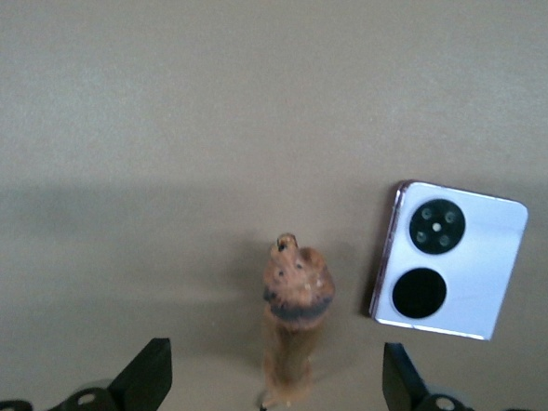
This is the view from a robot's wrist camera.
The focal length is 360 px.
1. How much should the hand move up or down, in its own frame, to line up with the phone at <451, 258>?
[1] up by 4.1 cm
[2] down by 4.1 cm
1
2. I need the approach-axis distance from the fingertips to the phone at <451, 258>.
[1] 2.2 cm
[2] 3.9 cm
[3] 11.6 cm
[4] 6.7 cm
2
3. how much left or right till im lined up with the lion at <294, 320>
Right by 0.8 cm.
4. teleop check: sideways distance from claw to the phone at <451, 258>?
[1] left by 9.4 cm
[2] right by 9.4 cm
2
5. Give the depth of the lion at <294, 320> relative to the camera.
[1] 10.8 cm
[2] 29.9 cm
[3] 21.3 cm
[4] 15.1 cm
4
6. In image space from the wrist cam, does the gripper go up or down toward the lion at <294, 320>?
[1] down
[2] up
2
